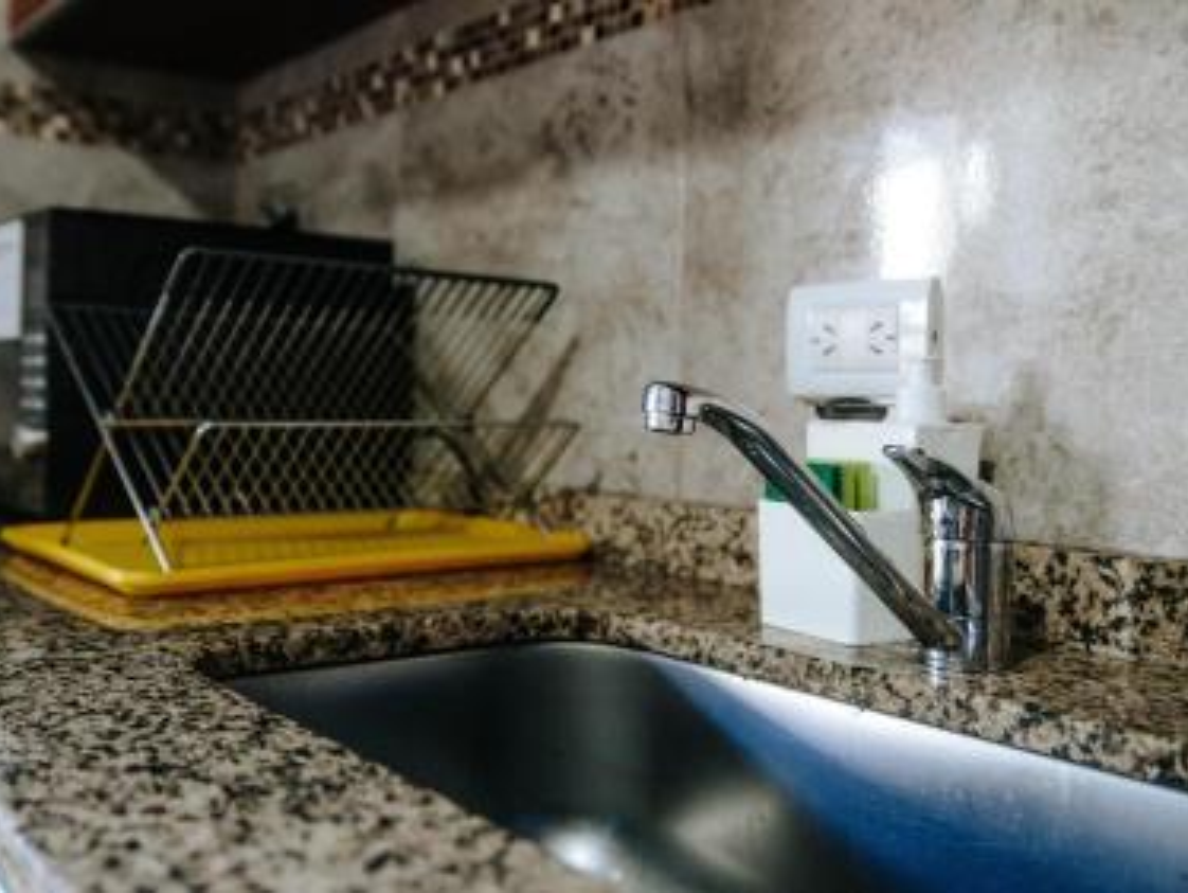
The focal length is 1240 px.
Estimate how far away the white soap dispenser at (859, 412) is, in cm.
90.4
